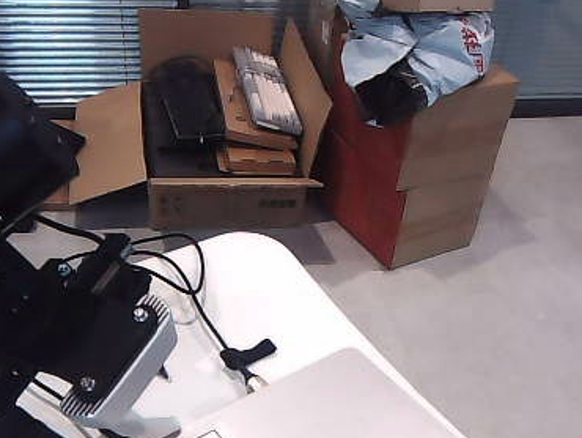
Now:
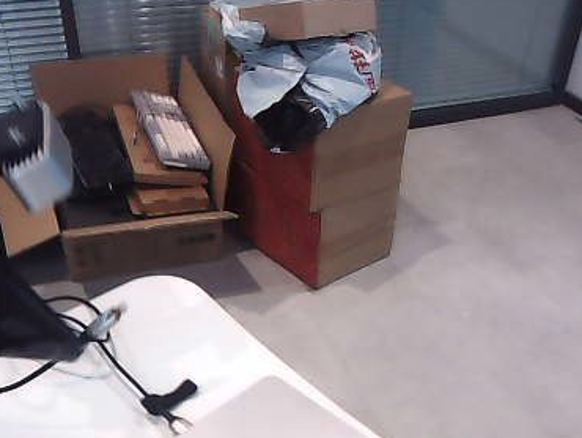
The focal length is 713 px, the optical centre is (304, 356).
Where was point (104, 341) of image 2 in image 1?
[195, 290]
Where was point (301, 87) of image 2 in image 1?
[407, 61]
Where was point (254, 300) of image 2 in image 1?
[327, 271]
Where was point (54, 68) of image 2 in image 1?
[162, 16]
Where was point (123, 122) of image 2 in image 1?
[222, 77]
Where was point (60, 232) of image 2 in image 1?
[147, 179]
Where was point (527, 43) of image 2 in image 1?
out of view
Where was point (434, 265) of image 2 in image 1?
[514, 261]
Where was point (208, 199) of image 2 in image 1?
[295, 164]
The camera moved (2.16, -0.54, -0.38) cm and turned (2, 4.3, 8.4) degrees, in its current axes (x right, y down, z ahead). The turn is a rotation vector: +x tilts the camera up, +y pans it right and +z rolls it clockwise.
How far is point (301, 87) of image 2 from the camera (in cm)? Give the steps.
Match in image 1: (407, 61)
Lens distortion: small
With the camera's turn undone = (407, 61) rotated by (-2, -4.3, -8.4) degrees = (311, 84)
Disparity in x = 311 − 301 = 10 px
Pixels from centre = 311 − 304 = 7 px
Depth = (focal length × move right − pixels from centre × move ahead) / disparity = (713 × 2.16 − 7 × (-0.38)) / 10 = (1540.08 − (-2.66)) / 10 = 1542.74 / 10 = 154.3 cm
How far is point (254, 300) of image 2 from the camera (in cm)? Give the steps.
Match in image 1: (327, 271)
Lens distortion: small
With the camera's turn undone = (327, 271) rotated by (-2, -4.3, -8.4) degrees = (263, 297)
Disparity in x = 263 − 254 = 9 px, too small to triangulate
Estimated depth ≈ 183.4 cm
